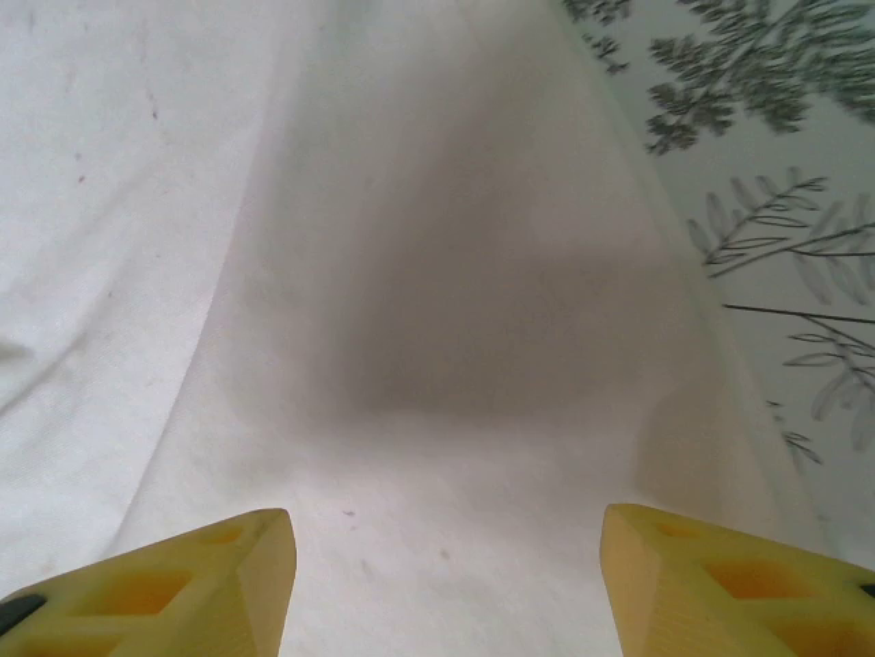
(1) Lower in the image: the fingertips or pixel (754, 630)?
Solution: pixel (754, 630)
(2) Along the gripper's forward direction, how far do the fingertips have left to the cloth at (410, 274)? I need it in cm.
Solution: 4.2
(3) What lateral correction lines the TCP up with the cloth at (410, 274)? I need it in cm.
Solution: left 0.8
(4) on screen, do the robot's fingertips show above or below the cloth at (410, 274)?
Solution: below
